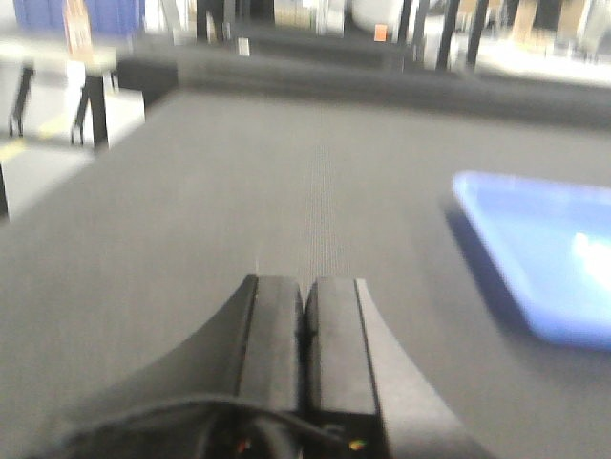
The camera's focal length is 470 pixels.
the spot at column 364, row 124 distance to camera: 82 centimetres.
the spot at column 537, row 443 observed depth: 27 centimetres.
spatial distance the spot at column 136, row 389 to the spot at column 364, row 124: 79 centimetres.
spatial distance the spot at column 510, row 294 to the spot at column 286, row 380: 36 centimetres.
depth reading for the spot at column 286, row 380: 8 centimetres.
